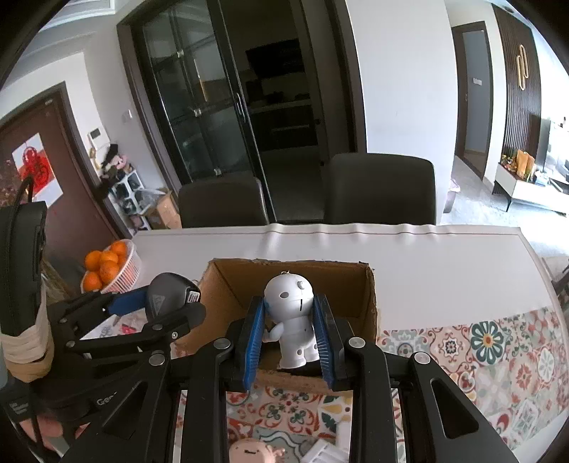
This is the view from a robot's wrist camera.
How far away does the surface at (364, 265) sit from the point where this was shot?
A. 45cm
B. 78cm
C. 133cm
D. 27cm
D
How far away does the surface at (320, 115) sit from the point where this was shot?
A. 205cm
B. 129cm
B
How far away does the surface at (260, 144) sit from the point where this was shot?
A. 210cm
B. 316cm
B
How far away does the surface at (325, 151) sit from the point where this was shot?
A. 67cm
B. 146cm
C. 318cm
B
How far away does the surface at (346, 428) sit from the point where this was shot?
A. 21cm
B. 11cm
A
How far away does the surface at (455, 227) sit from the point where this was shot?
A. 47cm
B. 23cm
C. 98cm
A
